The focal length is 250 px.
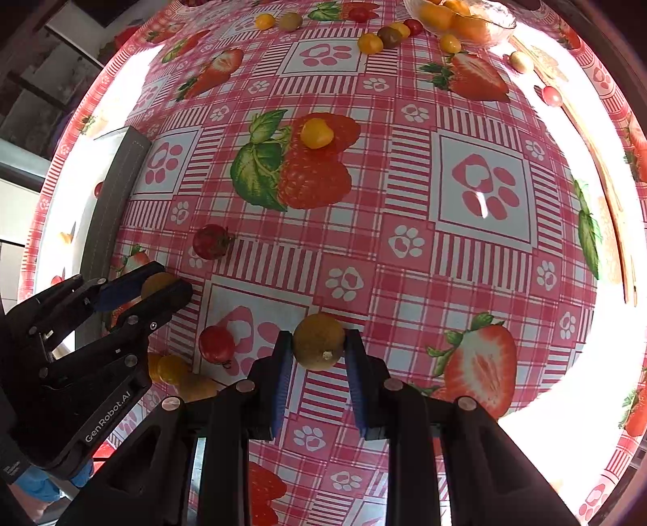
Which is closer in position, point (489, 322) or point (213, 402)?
point (213, 402)

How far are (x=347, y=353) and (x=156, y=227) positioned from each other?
16.8 centimetres

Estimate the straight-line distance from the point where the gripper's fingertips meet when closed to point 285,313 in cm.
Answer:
2.5

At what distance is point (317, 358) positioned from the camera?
0.106 metres

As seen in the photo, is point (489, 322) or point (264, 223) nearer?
point (489, 322)

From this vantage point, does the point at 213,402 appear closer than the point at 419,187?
Yes

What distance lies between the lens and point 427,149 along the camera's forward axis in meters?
0.128

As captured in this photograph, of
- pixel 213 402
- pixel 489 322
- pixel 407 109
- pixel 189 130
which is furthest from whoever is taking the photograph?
pixel 189 130

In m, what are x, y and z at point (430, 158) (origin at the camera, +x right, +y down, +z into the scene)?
(0.069, -0.071, 0.127)

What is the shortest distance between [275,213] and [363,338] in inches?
3.41

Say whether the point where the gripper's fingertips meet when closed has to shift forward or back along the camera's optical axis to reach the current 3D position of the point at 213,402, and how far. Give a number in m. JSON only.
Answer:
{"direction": "back", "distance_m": 0.066}

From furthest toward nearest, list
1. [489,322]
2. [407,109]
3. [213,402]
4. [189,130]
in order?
[189,130]
[407,109]
[489,322]
[213,402]

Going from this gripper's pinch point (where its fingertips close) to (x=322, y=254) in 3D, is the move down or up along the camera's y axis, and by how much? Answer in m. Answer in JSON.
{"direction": "up", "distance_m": 0.048}

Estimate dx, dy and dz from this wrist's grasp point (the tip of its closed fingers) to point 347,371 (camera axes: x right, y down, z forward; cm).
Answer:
(1.2, 0.3, -3.1)

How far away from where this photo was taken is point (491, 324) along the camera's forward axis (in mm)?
110

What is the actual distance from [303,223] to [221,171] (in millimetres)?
76

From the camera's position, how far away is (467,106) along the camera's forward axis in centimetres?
12.4

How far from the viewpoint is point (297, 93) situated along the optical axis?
152mm

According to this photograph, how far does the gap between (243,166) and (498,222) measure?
0.543 ft

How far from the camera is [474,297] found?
11.4 centimetres

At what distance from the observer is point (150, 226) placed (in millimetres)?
166

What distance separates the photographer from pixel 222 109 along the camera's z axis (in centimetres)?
16.6

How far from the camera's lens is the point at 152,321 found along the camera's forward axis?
0.111 metres

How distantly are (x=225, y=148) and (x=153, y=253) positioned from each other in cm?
9.7

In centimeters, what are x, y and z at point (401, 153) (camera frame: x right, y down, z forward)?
(5.1, -7.4, 13.1)

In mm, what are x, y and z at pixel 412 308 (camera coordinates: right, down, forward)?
(49, 17, 121)

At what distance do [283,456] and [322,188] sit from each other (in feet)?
0.543
